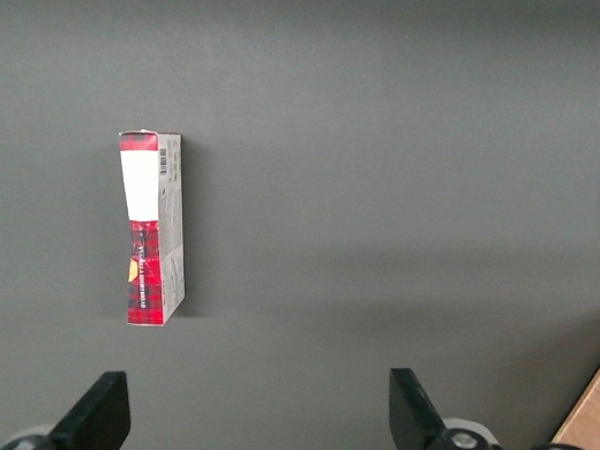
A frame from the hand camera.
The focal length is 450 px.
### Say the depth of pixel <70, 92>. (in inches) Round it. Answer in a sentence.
The depth is 20 inches.

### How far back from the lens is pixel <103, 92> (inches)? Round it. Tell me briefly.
Roughly 20 inches.

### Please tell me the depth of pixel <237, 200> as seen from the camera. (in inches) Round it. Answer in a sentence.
I'd say 21 inches.

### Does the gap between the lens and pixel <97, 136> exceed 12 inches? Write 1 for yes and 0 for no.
1

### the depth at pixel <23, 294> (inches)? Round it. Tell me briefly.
About 22 inches from the camera.

